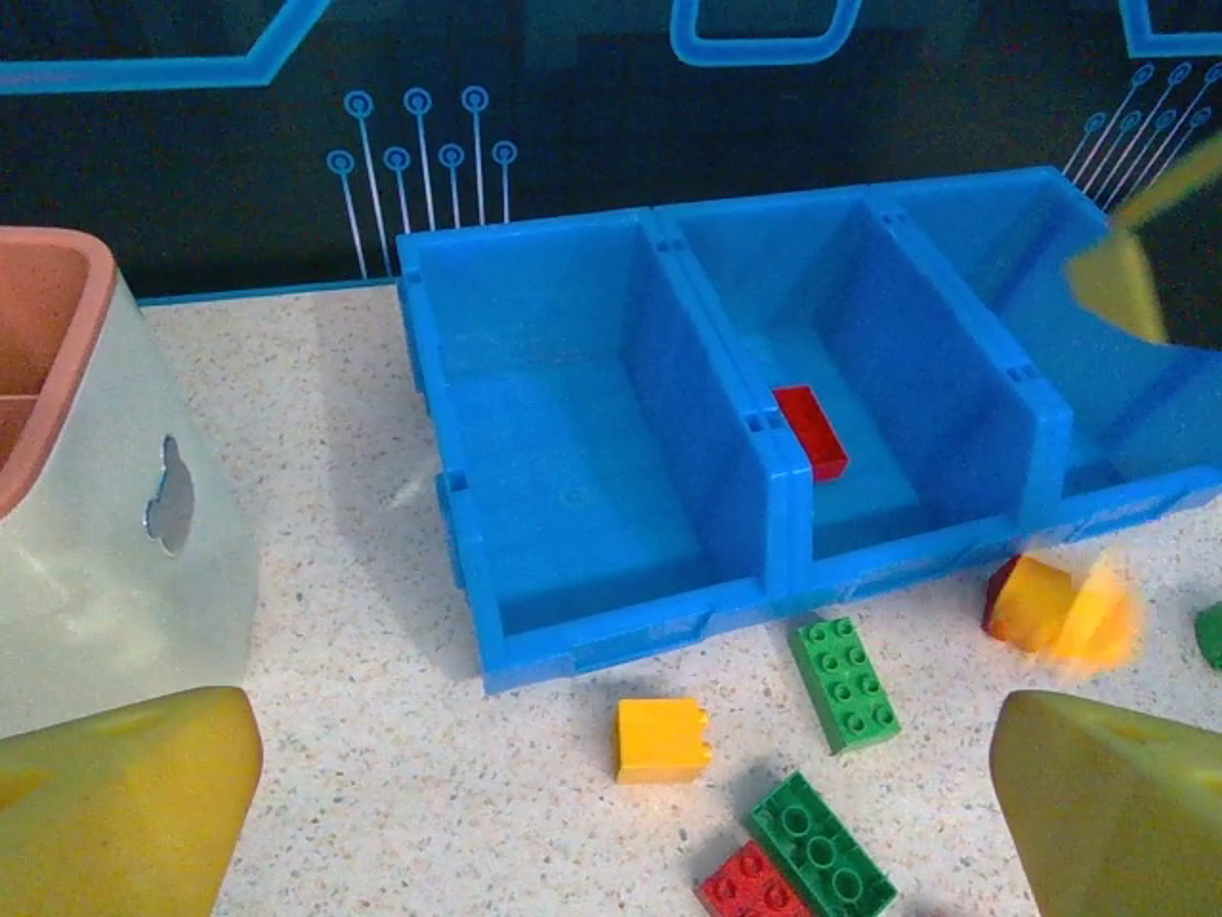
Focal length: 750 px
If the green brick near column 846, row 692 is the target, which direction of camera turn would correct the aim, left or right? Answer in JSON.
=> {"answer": "right"}
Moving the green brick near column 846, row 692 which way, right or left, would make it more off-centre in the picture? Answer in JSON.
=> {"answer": "right"}
